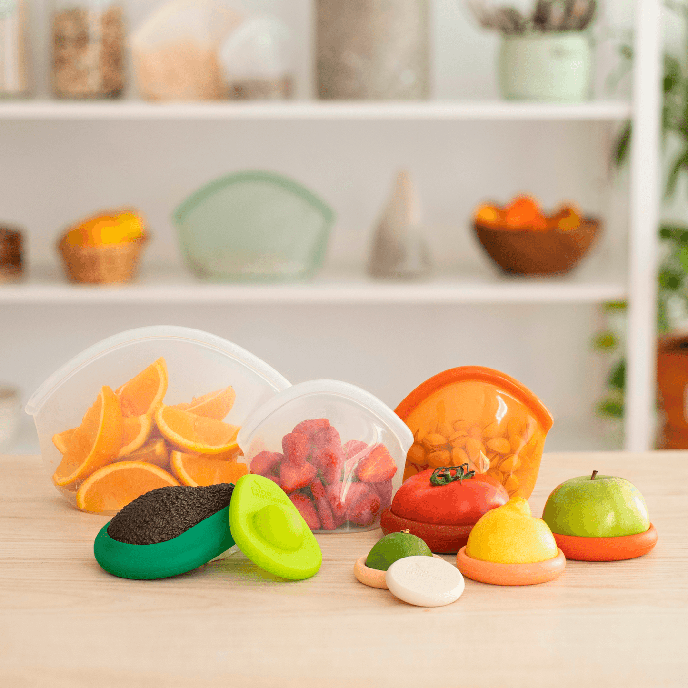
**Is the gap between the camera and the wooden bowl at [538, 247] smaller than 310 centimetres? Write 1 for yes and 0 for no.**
1

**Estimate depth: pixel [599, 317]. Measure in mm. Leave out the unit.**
2292

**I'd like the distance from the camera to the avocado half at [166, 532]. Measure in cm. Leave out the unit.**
87.6

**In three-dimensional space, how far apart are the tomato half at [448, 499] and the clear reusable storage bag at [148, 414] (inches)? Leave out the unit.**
9.6

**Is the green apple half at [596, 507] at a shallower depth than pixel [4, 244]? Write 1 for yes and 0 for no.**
1

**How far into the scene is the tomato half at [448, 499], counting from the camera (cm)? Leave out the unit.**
92.8

